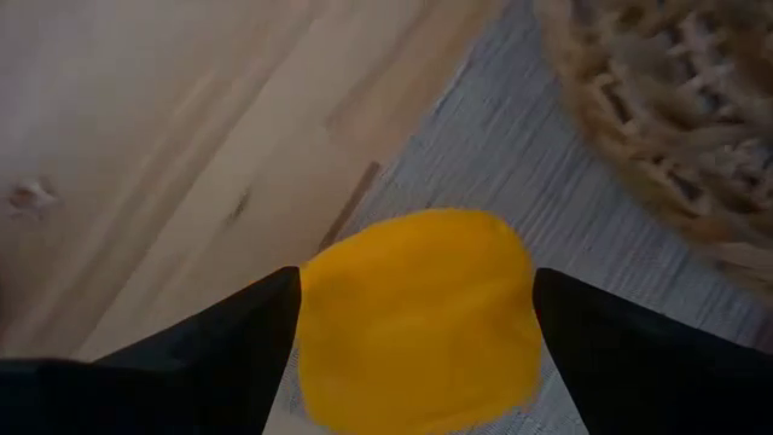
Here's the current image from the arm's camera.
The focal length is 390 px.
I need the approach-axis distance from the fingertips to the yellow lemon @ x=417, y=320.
19 mm or so.

